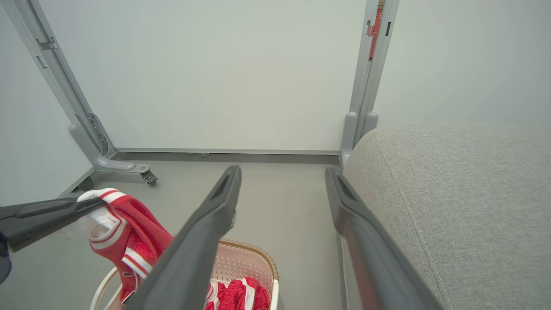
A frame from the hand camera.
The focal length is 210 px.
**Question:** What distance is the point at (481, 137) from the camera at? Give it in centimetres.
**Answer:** 32.8 cm

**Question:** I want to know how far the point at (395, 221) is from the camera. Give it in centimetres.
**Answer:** 26.3 cm

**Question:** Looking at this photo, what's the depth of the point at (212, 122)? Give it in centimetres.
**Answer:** 76.6 cm

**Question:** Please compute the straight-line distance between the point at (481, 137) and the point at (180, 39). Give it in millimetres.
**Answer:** 745 mm

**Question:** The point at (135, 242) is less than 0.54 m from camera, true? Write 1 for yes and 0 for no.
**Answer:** 1

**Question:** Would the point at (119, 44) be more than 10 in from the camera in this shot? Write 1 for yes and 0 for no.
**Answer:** 1

